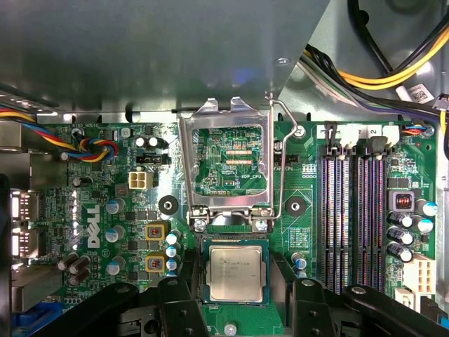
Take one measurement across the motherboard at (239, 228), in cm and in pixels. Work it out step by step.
True span: about 23.8 cm
Opposite edges: (22, 228), (433, 228)
Span in the image = 433 - 22 = 411 px
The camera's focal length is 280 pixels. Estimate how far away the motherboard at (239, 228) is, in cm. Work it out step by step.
Distance = focal length * true span / span in the image = 280 * 23.8 / 411 = 16.2 cm
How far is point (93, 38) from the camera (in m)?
0.08
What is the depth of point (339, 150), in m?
0.15
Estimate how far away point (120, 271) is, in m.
0.17
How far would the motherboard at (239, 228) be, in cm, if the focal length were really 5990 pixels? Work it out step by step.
Distance = focal length * true span / span in the image = 5990 * 23.8 / 411 = 346.9 cm
